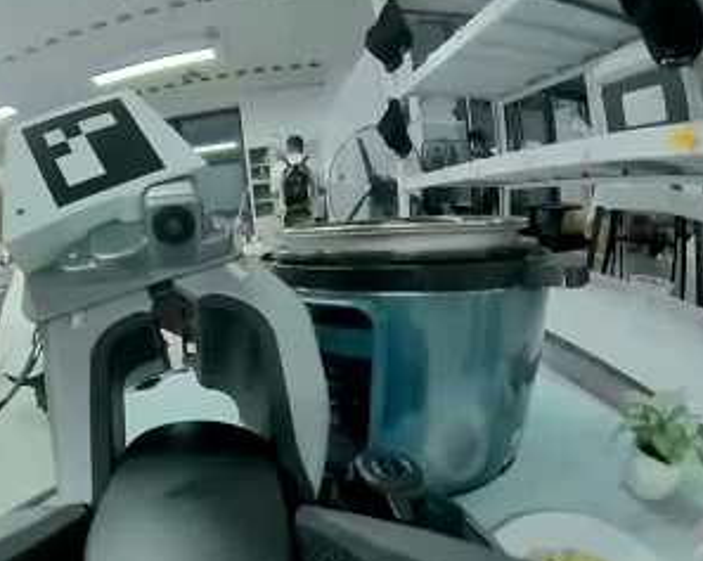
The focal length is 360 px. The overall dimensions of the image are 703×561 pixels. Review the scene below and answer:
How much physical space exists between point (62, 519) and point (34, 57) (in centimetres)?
426.2

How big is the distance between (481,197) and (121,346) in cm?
547.0

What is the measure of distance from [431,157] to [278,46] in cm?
246.9

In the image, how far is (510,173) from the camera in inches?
46.07

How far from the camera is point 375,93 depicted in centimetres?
425.4

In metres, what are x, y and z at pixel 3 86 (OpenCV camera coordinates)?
(-3.340, -2.334, 2.428)

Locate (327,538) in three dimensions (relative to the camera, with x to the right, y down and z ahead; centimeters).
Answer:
(-0.1, 5.4, 6.7)

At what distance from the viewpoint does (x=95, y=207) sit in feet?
0.391

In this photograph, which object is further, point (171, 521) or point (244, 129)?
point (244, 129)

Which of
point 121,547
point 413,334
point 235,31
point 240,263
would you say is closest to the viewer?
point 121,547

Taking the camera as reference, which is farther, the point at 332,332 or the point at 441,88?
the point at 441,88

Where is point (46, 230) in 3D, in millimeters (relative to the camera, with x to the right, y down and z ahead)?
(-115, -25, 106)

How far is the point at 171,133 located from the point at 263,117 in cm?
506.5

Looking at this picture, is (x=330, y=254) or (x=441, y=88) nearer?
(x=330, y=254)

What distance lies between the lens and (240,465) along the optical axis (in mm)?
94

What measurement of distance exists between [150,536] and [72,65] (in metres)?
4.458

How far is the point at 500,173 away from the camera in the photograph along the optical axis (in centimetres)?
117.7

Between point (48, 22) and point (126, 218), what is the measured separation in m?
3.665

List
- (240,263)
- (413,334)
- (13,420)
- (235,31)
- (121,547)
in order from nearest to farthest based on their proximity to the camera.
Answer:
1. (121,547)
2. (240,263)
3. (413,334)
4. (13,420)
5. (235,31)

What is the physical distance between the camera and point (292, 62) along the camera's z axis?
171.66 inches

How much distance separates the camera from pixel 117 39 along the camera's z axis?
269.1cm

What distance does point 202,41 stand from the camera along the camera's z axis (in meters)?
3.306

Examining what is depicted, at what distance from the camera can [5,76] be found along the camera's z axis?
7.634 feet
